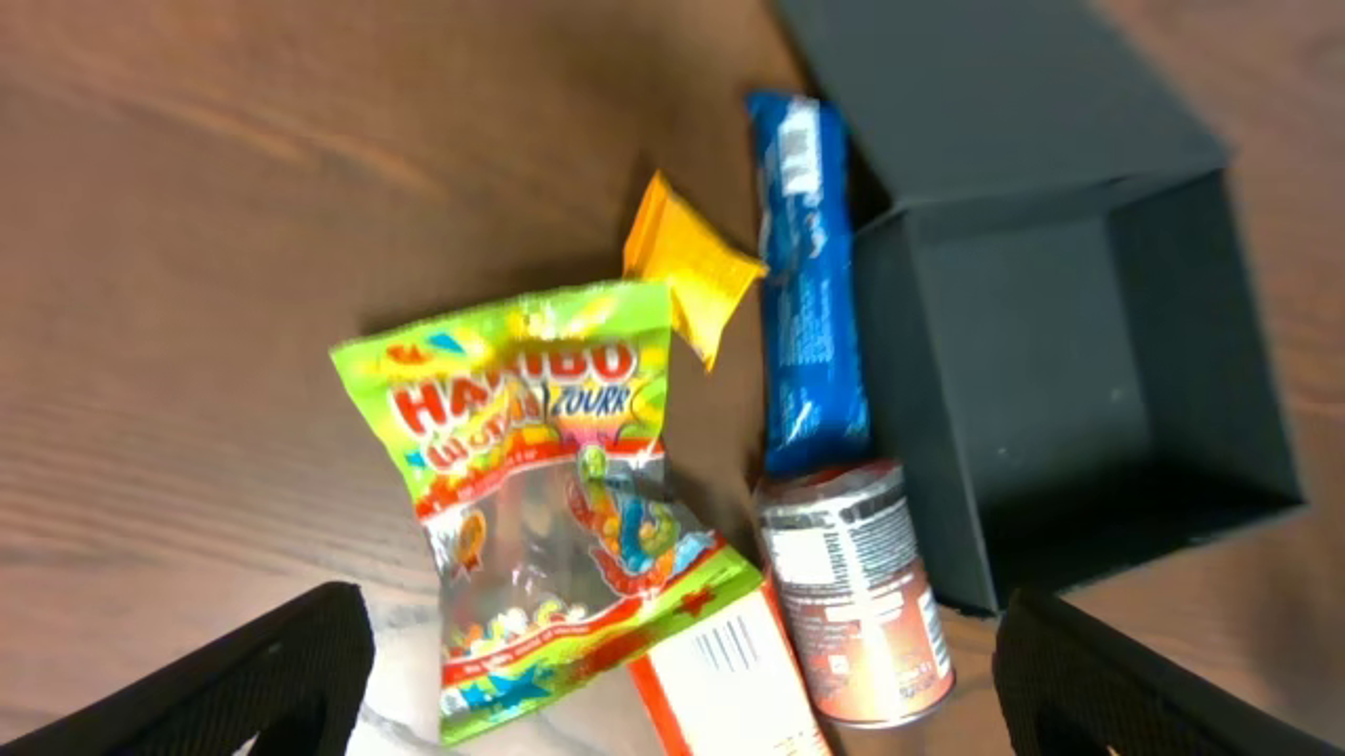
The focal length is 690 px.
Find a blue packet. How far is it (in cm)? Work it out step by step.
Pixel: (814, 402)
Opposite edges: (765, 284), (851, 280)
Size in the image = √((851 - 765)² + (284 - 280)²) = 86 px
Real size ≈ 4.1 cm
Distance = focal length × real size / size in the image = 690 × 4.1 / 86 = 32.9 cm
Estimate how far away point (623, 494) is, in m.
0.306
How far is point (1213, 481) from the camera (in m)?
0.375
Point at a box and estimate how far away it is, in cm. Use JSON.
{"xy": [1072, 381], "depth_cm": 39.9}
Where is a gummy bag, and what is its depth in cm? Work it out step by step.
Pixel: (511, 391)
Opposite edges: (497, 302), (604, 669)
Size in the image = √((604 - 497)² + (669 - 302)²) = 382 px
Real size ≈ 15.8 cm
Distance = focal length × real size / size in the image = 690 × 15.8 / 382 = 28.5 cm
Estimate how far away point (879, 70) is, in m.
0.329
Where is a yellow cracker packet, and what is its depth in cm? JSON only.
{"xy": [679, 255], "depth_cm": 30.6}
